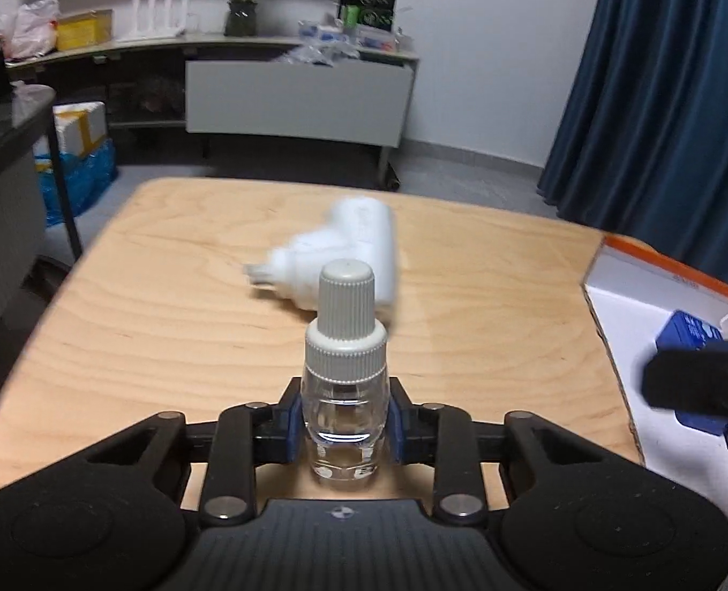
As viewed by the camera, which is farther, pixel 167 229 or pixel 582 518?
pixel 167 229

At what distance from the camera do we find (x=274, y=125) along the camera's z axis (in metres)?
0.999

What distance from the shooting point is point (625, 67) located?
3.333 ft

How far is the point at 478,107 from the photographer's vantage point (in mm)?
1469

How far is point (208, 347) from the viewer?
0.196 metres

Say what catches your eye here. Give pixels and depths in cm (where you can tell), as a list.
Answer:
- small clear glass bottle [346, 386]
- wooden table [160, 317]: 20.5 cm

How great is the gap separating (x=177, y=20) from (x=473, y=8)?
3.514 feet

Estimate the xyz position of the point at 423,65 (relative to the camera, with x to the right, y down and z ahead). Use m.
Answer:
(0.235, -0.877, 1.344)

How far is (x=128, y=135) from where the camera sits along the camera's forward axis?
52.52 inches

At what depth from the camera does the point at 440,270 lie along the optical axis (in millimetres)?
285

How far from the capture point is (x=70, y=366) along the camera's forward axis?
0.544 feet

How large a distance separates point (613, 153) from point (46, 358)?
1.568 meters

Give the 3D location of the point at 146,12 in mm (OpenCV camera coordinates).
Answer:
(-751, -1002, 995)

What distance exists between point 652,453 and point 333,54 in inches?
43.32

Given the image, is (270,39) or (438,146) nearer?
(270,39)

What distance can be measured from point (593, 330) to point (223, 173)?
119.7 centimetres

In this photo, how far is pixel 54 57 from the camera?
79.6 centimetres

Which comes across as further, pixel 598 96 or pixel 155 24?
pixel 598 96
